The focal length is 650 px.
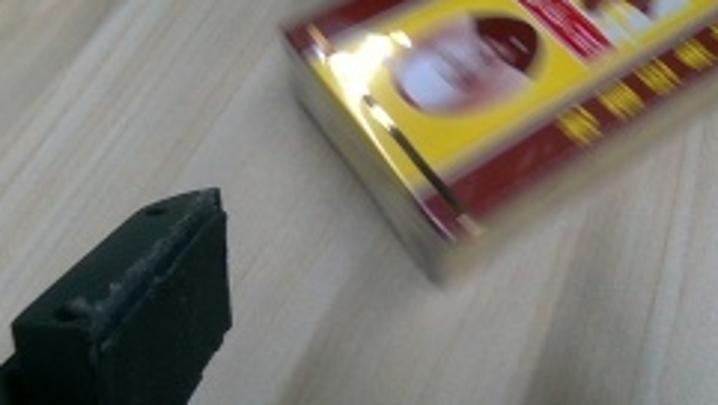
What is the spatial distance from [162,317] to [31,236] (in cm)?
8.1

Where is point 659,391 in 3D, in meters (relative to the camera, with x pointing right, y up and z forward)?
(0.058, -0.037, 0.121)

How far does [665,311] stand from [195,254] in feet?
0.313

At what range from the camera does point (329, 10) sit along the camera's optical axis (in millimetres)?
136

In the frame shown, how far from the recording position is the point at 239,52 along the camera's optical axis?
0.163 meters

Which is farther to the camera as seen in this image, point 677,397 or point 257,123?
point 257,123

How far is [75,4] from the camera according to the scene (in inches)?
6.79

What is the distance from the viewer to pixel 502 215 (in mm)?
117

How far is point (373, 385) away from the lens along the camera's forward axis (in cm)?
12.5

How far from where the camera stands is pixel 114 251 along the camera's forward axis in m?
0.077

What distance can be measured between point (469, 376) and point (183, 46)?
0.105 meters

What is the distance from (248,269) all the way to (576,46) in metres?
0.082

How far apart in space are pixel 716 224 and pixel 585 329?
0.131 feet

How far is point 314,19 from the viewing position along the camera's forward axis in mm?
135

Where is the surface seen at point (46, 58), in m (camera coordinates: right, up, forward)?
(-0.076, 0.035, 0.165)

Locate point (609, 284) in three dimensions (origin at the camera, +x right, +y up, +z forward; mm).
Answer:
(52, -17, 131)

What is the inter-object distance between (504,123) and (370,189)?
0.109 ft

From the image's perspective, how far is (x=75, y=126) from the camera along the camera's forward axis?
0.155 meters

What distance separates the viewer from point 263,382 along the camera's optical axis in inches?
4.96

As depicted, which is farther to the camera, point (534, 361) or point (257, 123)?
point (257, 123)
